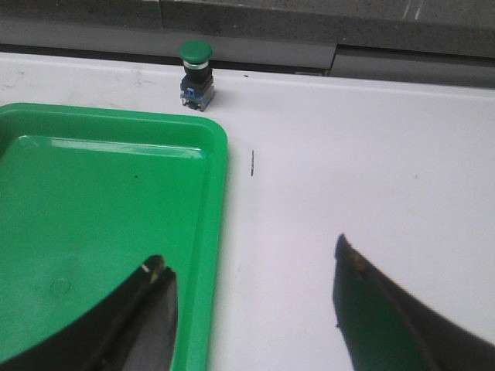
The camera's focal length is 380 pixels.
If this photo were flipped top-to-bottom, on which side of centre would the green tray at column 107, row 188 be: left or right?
left
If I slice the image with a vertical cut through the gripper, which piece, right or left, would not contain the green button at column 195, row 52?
right
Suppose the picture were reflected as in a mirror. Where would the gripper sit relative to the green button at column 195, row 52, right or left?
left
